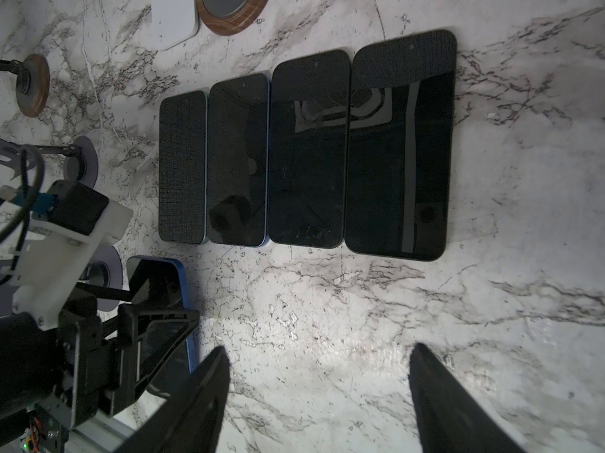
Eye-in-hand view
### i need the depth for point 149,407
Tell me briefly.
From the viewpoint of this photo, point 149,407 is 31.0cm away.

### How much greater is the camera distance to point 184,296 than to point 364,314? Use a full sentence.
Subtracting the depth of point 364,314 from that of point 184,296 gives 6.6cm.

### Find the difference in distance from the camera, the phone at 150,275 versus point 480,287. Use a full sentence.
The phone at 150,275 is farther from the camera than point 480,287 by 11.2cm.

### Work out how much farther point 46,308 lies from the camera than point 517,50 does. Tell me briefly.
The depth offset of point 46,308 relative to point 517,50 is 2.7cm.

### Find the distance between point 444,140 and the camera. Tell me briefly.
From the viewpoint of this photo, point 444,140 is 16.2cm away.

